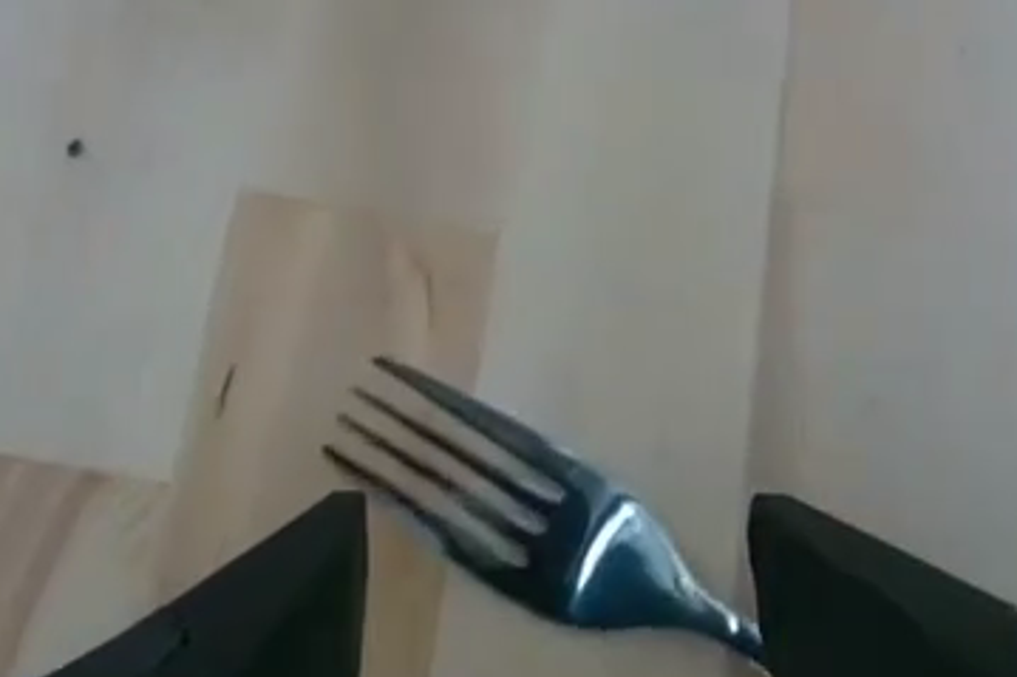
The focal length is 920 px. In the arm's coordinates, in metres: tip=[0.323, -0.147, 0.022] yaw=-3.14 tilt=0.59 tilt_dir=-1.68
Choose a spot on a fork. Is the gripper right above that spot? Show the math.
Fork: pixel (587, 562)
Spot straight below the gripper: (532, 544)
Gap right in the image ≈ 0.008 m
Gap up in the image ≈ -0.003 m
Image right, in the arm's axes = (cos(yaw), sin(yaw)) = (cos(-3.14), sin(-3.14)) = (-1.000, -0.002)
Image up, in the arm's axes = (-sin(yaw), cos(yaw)) = (0.002, -1.000)
Move = gap right × image right + gap up × image up = 0.008 × (-1.000, -0.002) + (-0.003) × (0.002, -1.000) = (-0.008, 0.003) m
New position = tip + move = (0.323, -0.147) + (-0.008, 0.003) = (0.315, -0.144) m
Length of the move = √((-0.008)² + 0.003²) = 0.009 m
Lined up (within 0.02 m)? 0.009 < 0.02, so yes
